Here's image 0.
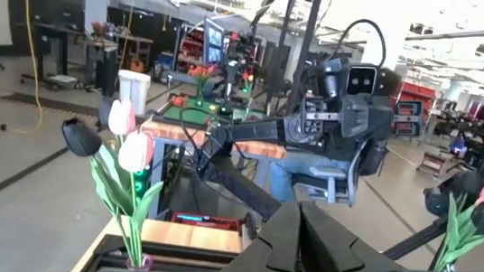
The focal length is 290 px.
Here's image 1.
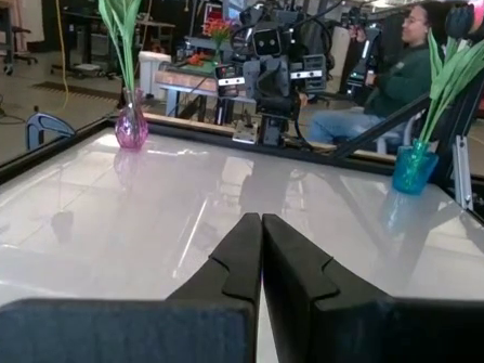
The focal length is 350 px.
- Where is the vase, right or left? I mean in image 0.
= left
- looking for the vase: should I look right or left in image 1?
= right
